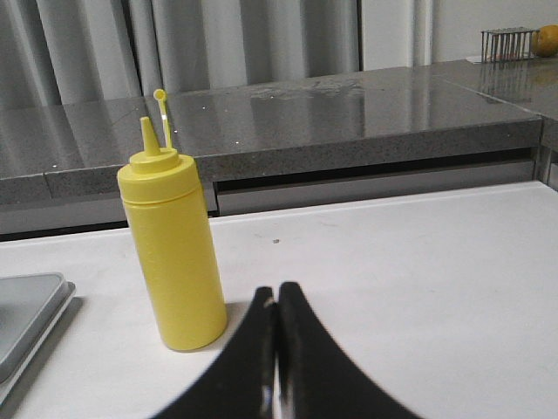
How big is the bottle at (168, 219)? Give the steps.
Physical span ≈ 19.8 cm
Edge pixels: (142, 118), (201, 345)
Span in the image = √((201 − 142)² + (345 − 118)²) = 235 px
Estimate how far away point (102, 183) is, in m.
0.60
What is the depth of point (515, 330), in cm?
35.9
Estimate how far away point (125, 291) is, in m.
0.48
